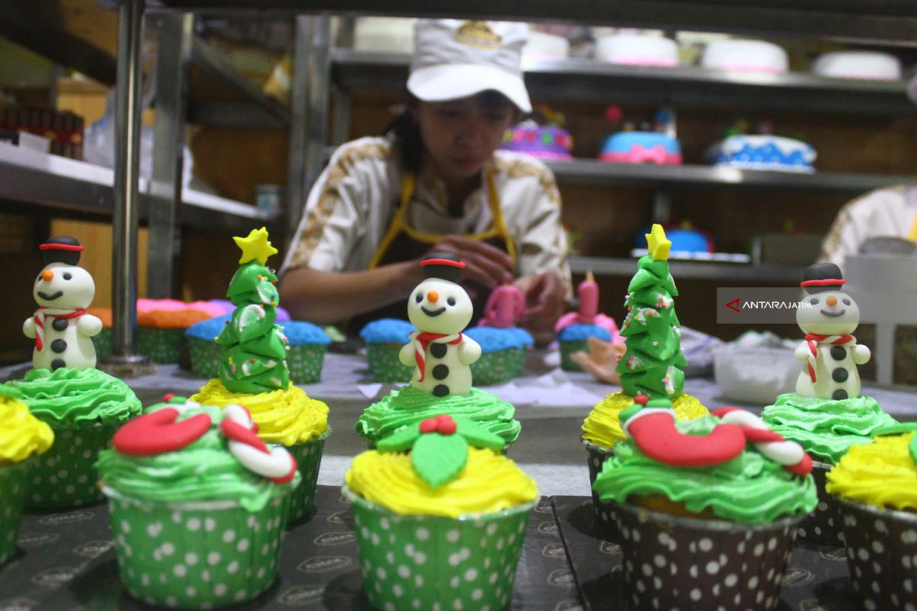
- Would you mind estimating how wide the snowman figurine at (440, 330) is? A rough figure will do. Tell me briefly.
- Around 3 cm across.
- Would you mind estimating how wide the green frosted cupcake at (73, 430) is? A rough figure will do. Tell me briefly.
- Around 6 cm across.
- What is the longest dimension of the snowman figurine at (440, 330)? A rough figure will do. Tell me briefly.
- About 6 cm.
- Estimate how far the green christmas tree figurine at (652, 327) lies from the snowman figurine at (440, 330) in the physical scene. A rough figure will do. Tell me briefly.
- My estimate is 10 cm.
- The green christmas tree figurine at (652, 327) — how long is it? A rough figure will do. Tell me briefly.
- Around 8 cm, longest side.
